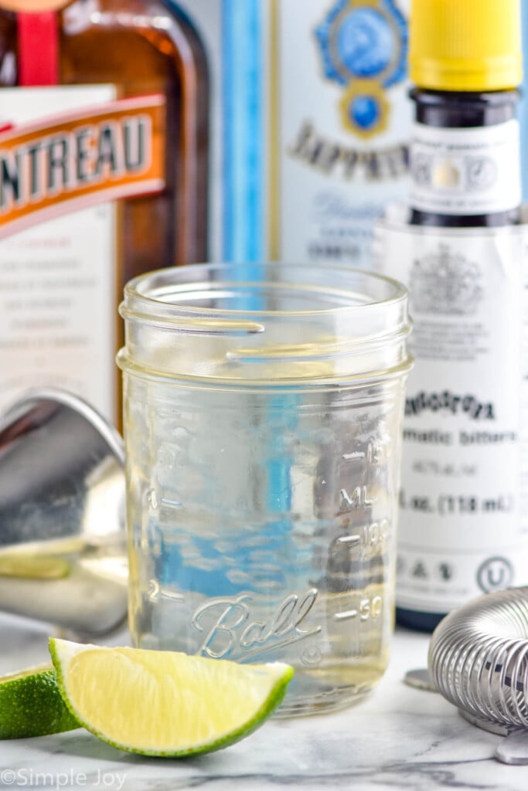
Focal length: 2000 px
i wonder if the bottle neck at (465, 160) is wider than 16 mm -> Yep.
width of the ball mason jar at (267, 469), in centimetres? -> 6.4 cm.
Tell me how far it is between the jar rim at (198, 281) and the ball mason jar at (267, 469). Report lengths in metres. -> 0.072 m.
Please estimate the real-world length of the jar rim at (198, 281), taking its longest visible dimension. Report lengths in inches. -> 2.8 in.
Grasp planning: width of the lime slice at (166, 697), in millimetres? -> 23 mm.
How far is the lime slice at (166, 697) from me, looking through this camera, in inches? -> 17.6 in.
